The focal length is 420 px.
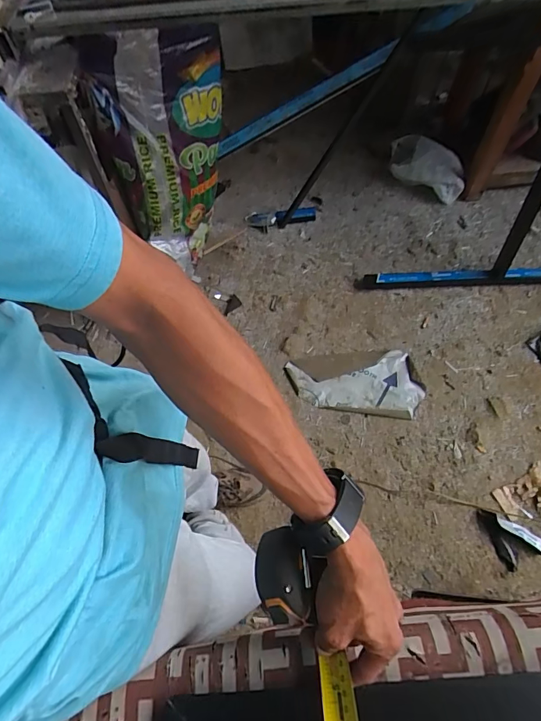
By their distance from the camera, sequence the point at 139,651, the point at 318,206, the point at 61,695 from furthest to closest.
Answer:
the point at 318,206 → the point at 139,651 → the point at 61,695

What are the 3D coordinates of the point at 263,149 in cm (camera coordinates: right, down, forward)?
(-2.9, -90.7, 181.7)

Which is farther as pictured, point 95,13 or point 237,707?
point 95,13

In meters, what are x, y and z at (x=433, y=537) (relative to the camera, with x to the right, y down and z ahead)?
(0.419, 0.455, 1.089)

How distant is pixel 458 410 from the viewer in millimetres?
1256

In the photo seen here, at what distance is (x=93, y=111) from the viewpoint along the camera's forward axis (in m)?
1.003

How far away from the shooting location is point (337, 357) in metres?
1.359

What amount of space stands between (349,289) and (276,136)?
76.0 centimetres

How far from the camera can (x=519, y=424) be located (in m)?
1.227

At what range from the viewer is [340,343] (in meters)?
1.403

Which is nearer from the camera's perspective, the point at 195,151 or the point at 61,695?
the point at 61,695

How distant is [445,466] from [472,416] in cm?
18.1

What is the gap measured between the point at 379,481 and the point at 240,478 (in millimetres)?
381

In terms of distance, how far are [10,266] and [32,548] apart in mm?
155

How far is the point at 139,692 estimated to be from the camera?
1.215 feet

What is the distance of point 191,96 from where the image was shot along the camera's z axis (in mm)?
1085

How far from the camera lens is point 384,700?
1.156ft

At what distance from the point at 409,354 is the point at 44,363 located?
121.8 centimetres

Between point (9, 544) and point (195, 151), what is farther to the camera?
point (195, 151)

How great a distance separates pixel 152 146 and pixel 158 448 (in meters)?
0.948

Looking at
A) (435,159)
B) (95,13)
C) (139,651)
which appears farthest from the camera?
(435,159)

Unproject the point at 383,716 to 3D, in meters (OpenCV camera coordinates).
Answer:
(0.092, 0.289, 0.344)

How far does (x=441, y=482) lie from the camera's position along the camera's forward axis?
1157mm
